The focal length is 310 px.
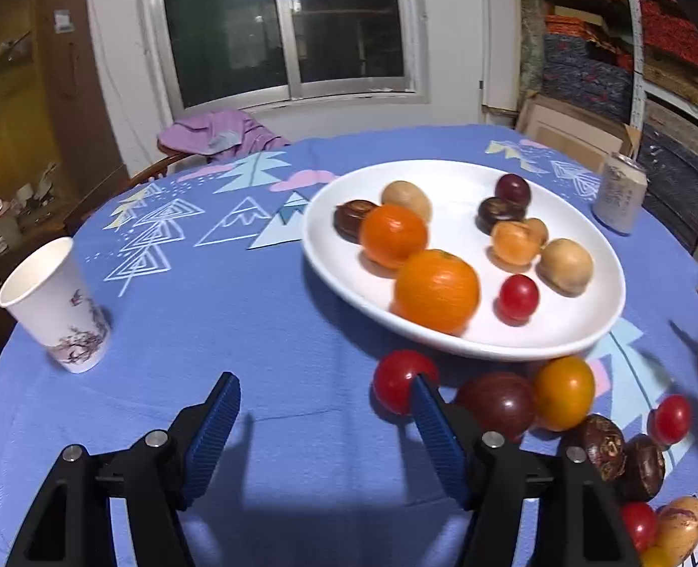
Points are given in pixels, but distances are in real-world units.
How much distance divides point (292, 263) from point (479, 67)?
4.932 ft

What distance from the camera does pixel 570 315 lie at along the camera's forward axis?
0.563ft

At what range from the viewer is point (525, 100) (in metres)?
1.146

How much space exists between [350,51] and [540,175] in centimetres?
117.0

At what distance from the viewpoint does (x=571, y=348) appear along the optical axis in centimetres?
11.9

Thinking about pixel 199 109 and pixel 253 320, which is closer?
pixel 253 320

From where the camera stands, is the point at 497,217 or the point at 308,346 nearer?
the point at 308,346

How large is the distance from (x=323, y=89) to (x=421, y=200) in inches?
49.42

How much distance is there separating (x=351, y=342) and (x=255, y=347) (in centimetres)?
5.8

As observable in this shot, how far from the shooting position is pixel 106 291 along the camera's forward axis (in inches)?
9.01

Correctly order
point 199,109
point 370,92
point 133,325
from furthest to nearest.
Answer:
point 370,92, point 199,109, point 133,325

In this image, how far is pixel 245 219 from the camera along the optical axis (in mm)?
300

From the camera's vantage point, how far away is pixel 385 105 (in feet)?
3.927

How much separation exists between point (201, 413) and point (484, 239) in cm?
24.1

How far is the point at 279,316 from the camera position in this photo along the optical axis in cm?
19.6

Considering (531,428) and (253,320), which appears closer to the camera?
(531,428)

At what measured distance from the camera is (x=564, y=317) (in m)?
0.172

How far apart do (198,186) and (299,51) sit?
3.600 feet

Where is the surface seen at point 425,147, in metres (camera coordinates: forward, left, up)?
(0.441, -0.122, 0.212)

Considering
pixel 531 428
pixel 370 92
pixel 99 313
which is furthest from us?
pixel 370 92

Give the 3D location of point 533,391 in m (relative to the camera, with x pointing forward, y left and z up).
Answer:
(0.114, -0.084, -0.046)

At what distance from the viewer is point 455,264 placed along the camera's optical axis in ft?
0.489

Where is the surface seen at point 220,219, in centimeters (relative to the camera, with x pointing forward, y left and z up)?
(30.6, 13.6, 7.0)
